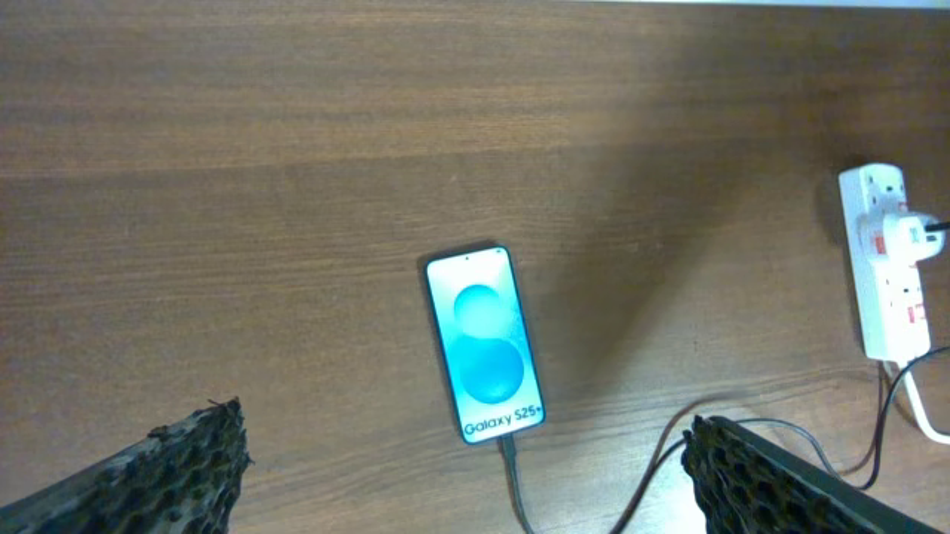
<question>how long the phone in real life
Tell me briefly.</question>
<answer>The overall length of the phone works out to 158 millimetres.</answer>
<question>Am I right that the phone is wider than 100 millimetres?</question>
<answer>No.</answer>
